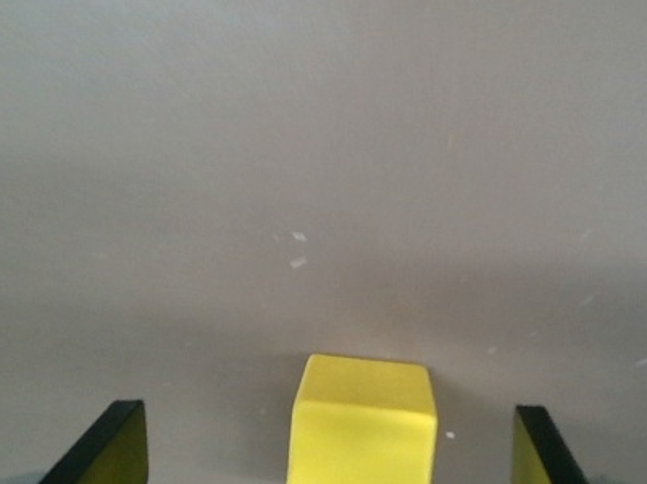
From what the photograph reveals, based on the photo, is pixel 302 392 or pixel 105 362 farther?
pixel 105 362

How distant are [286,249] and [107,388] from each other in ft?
0.32

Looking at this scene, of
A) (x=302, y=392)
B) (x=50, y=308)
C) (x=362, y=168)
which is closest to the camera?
(x=302, y=392)

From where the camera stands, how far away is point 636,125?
0.752 feet

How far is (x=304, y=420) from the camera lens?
0.700 feet

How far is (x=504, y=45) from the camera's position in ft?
0.76

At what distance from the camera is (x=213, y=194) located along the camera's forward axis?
254mm

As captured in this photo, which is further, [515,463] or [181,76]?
[181,76]

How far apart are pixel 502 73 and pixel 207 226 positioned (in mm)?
132

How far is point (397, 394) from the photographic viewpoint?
0.736 feet

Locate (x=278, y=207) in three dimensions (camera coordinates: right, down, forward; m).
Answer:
(-0.018, -0.014, 0.252)

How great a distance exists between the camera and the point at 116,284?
26.6 cm

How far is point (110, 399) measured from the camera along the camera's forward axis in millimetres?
275

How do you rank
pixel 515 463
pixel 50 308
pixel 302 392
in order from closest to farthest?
pixel 515 463 < pixel 302 392 < pixel 50 308

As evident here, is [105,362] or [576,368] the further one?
[105,362]

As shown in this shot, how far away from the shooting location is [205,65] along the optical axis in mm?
245

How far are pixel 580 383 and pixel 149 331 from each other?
0.18 metres

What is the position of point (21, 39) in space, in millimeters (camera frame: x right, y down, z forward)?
(-120, -81, 252)

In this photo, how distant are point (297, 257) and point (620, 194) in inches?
5.12

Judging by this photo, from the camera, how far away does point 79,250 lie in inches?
10.43

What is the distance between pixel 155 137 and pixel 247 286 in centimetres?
7.0

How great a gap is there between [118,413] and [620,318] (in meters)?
0.19

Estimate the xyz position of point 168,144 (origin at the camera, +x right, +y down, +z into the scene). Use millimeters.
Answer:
(-61, -39, 253)
